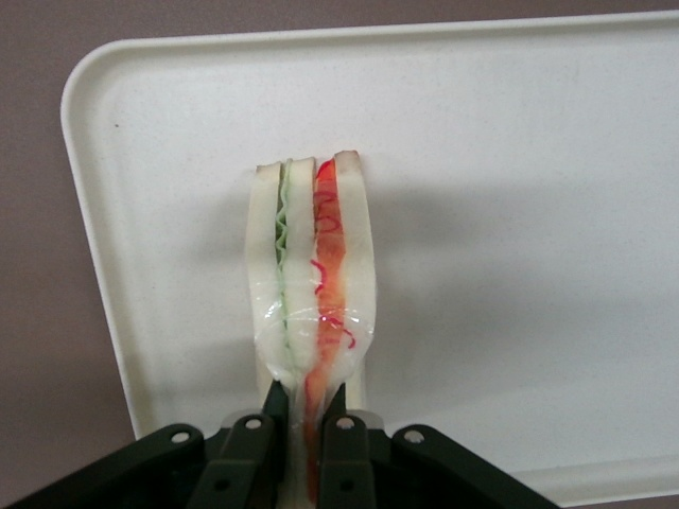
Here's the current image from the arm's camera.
Q1. Check if point (203, 491) is closer to camera than the sandwich at (310, 282). Write 1 for yes and 0 for no.
A1. 1

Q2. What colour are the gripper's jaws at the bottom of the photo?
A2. The gripper's jaws are black.

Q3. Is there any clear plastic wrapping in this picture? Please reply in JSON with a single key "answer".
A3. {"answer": "yes"}

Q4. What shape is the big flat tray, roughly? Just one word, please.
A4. Rectangular

